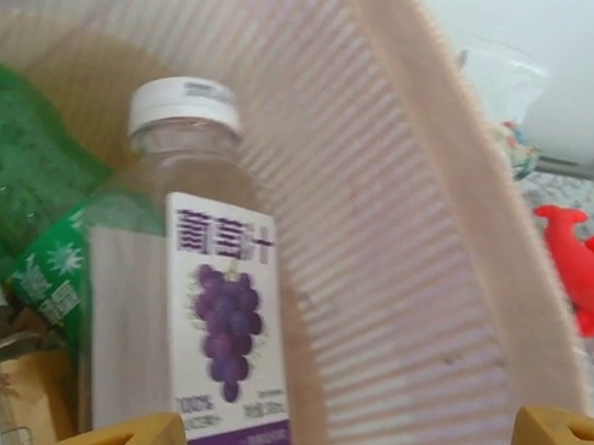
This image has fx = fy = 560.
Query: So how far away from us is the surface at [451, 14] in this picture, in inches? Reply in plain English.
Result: From the viewpoint of this photo, the surface at [451, 14] is 20.2 in away.
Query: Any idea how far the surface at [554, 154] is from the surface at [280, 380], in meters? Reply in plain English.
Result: The estimated distance from the surface at [280, 380] to the surface at [554, 154] is 0.751 m.
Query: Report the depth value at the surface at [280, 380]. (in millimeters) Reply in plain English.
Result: From the viewpoint of this photo, the surface at [280, 380] is 199 mm away.
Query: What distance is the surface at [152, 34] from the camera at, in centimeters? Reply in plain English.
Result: From the lens, the surface at [152, 34] is about 22.5 cm away.
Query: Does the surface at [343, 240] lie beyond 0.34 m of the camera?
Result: no
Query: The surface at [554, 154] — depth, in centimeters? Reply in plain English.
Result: From the viewpoint of this photo, the surface at [554, 154] is 81.9 cm away.
